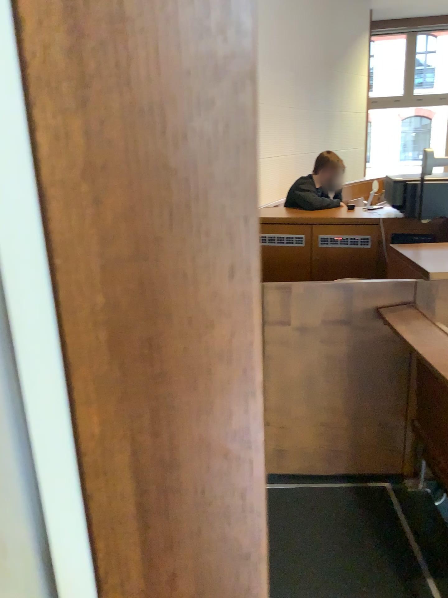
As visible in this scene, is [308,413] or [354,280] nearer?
[354,280]

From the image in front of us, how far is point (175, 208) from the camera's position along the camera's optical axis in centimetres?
25

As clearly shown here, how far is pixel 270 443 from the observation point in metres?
2.11

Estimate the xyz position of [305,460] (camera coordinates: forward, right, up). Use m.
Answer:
(2.11, 0.35, -0.71)

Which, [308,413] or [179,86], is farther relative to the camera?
[308,413]

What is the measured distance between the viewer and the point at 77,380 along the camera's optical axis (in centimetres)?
28

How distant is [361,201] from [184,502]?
340cm

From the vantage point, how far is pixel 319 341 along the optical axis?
1.95 metres

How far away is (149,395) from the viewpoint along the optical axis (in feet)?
0.93

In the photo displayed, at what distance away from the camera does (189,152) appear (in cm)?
25

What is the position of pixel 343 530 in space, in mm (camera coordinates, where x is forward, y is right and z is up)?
(1807, 436, -864)

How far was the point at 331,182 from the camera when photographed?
384 cm

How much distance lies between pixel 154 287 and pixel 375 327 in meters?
1.78

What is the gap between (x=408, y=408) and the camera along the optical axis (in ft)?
6.50

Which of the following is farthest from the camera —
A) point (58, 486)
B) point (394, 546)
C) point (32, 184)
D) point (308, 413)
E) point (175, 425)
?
point (308, 413)

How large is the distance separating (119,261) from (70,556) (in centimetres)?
21

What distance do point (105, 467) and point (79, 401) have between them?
4 centimetres

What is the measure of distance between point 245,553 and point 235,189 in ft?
0.78

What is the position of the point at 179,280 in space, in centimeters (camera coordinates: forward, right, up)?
(27, -2, 1)

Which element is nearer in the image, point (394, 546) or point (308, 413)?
point (394, 546)

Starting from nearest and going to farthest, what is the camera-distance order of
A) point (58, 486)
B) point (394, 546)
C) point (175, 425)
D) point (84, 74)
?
point (84, 74) → point (175, 425) → point (58, 486) → point (394, 546)

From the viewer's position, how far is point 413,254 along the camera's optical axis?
2193mm

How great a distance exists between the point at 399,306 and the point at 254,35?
1744mm
